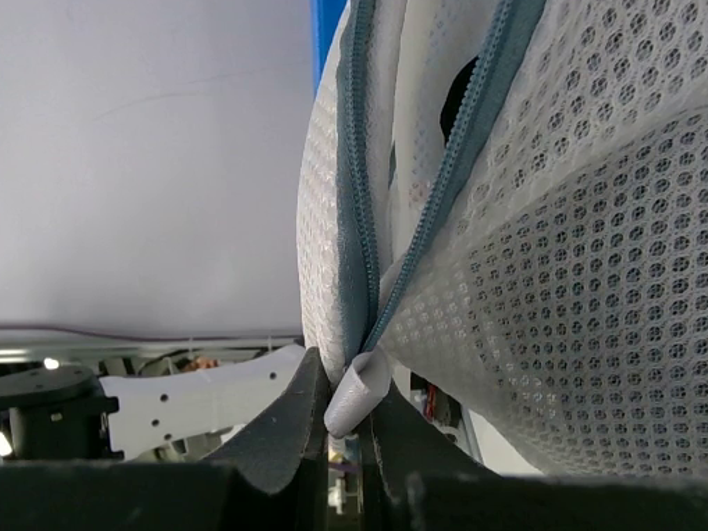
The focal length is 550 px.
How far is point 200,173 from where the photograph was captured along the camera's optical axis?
2.577 feet

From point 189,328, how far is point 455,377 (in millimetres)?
870

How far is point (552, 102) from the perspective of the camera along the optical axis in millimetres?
118

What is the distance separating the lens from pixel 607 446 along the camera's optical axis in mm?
151

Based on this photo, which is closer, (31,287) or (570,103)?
(570,103)

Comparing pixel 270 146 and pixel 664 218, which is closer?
pixel 664 218

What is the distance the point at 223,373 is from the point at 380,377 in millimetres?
426

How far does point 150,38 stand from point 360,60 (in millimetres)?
669

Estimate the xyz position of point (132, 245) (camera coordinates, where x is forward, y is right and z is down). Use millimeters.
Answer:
(846, -342, -31)

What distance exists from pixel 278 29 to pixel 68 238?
448mm

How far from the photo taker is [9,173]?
76.0 cm

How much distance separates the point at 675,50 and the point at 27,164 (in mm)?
827

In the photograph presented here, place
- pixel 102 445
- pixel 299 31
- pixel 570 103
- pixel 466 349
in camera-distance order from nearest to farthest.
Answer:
pixel 570 103, pixel 466 349, pixel 102 445, pixel 299 31

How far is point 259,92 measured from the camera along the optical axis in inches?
28.57

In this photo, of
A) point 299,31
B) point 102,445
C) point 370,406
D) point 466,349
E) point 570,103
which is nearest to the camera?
point 370,406

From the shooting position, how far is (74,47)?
26.61 inches

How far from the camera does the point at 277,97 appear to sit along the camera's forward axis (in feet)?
2.398

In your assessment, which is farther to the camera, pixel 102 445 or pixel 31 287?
pixel 31 287

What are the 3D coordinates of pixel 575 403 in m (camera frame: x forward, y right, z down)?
(0.151, 0.062, 0.039)

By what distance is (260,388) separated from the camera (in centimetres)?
50.7

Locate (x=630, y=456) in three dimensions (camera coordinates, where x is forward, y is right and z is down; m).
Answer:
(0.149, 0.078, 0.054)

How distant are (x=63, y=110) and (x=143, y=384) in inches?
17.39

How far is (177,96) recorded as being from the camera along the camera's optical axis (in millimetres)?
720
